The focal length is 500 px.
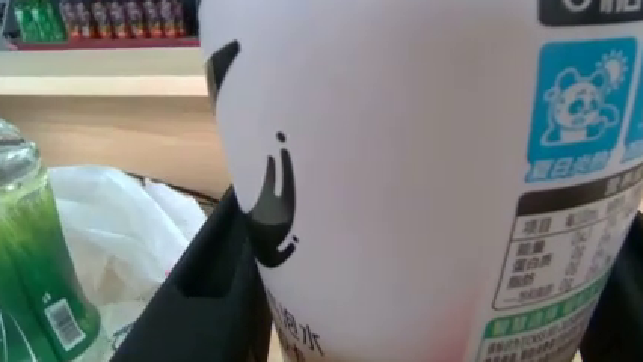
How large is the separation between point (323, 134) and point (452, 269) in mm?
24

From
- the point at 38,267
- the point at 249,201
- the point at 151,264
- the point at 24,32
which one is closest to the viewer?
the point at 249,201

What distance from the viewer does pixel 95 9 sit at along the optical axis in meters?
1.918

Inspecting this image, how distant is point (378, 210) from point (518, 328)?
30 millimetres

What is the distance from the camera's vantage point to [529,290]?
66 mm

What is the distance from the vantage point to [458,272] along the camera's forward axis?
0.064 meters

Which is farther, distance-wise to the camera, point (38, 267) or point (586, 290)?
point (38, 267)

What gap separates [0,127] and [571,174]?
34.6 cm

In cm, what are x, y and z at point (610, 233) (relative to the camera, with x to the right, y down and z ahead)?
(4.1, 0.7, 6.6)

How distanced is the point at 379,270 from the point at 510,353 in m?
0.026

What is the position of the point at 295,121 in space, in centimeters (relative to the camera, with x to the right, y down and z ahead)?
(-0.3, -0.7, 6.0)

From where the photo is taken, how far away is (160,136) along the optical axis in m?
0.623

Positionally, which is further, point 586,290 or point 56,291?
point 56,291

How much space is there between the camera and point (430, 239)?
6.2 cm

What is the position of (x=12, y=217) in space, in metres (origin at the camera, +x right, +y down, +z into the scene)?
(-0.184, 0.022, 0.321)

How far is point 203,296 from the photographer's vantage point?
0.089 meters

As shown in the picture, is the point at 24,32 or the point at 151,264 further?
the point at 24,32

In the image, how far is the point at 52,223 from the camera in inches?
13.70

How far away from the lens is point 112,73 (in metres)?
0.502

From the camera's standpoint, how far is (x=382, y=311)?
70 millimetres

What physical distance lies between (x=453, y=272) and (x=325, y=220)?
18 millimetres

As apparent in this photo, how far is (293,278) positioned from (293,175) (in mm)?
18

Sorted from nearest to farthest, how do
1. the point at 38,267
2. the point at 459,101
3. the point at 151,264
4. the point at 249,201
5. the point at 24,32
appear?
1. the point at 459,101
2. the point at 249,201
3. the point at 38,267
4. the point at 151,264
5. the point at 24,32
